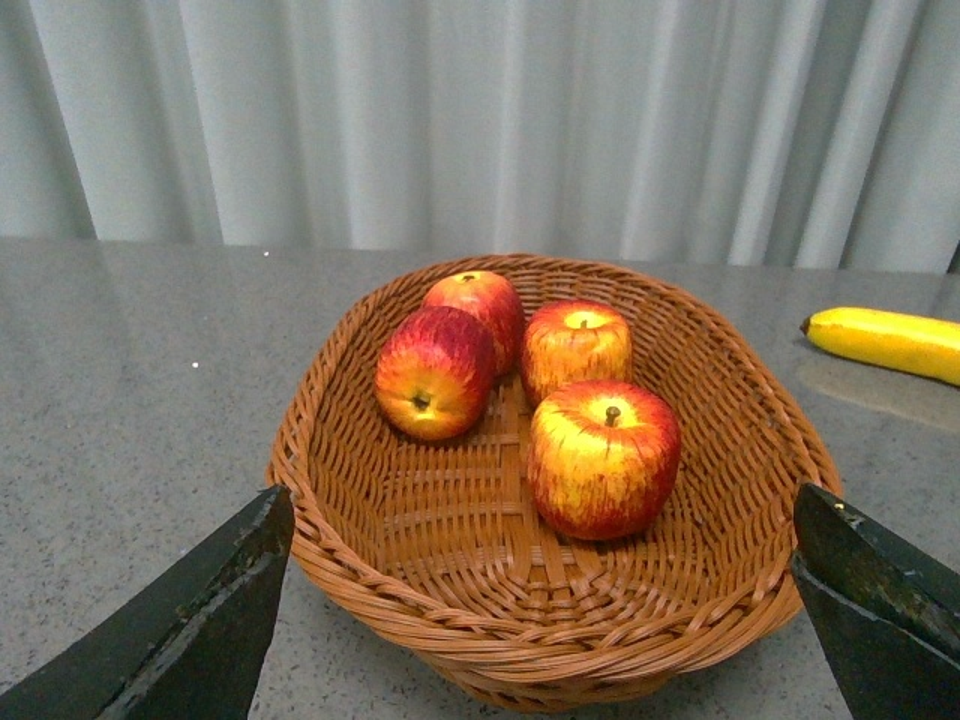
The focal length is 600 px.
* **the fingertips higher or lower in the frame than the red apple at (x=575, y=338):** lower
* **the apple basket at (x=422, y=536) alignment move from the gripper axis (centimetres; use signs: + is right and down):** -3.6, 13.8
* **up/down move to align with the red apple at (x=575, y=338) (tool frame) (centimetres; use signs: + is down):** 8.2
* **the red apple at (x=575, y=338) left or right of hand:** right
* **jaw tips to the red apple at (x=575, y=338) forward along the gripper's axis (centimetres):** 21.9
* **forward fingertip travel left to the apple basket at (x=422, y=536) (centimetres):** 12.5
